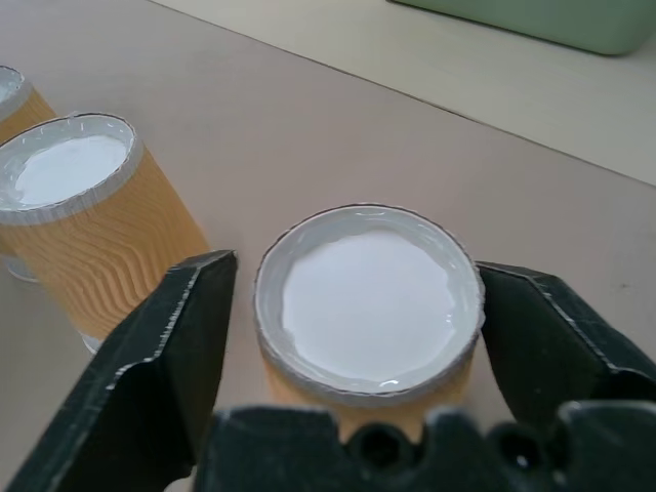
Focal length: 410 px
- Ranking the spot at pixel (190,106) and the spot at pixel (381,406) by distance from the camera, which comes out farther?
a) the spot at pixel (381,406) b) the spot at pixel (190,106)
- b
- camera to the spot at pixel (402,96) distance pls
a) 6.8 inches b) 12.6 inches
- b
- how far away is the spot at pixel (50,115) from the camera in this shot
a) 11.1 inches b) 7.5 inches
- b
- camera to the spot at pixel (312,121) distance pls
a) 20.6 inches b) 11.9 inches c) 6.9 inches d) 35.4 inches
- b
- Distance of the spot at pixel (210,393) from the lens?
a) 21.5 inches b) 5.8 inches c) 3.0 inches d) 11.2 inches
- c
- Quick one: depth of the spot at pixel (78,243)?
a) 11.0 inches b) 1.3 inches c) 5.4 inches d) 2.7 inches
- c
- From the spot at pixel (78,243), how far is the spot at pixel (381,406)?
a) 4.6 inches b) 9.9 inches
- a
